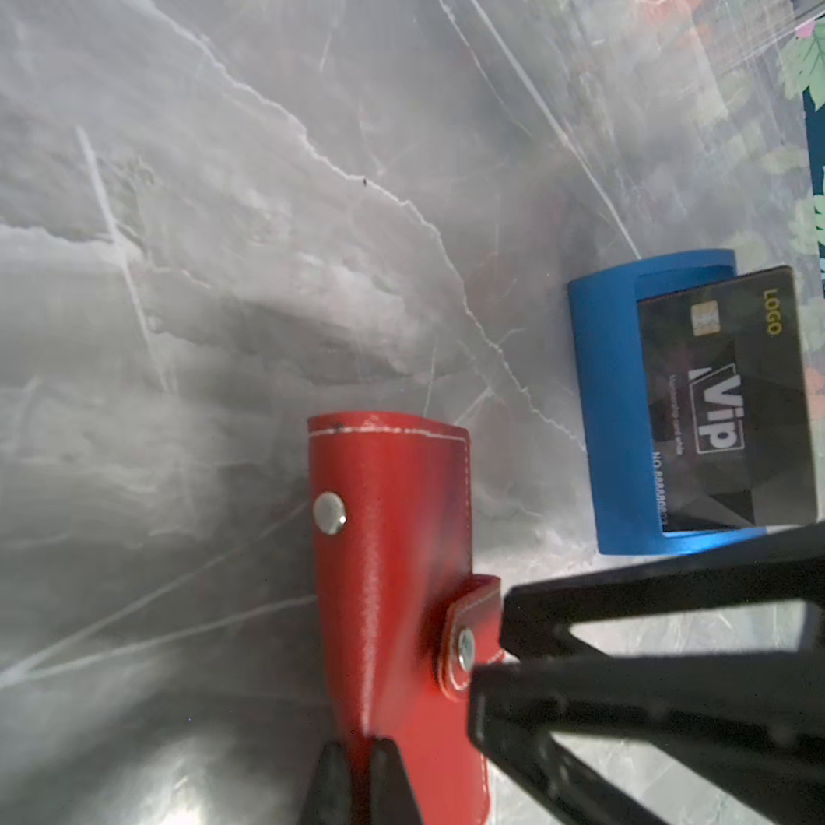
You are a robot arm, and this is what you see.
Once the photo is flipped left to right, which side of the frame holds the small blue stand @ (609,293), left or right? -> left
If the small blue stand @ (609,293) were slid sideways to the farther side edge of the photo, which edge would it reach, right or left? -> left
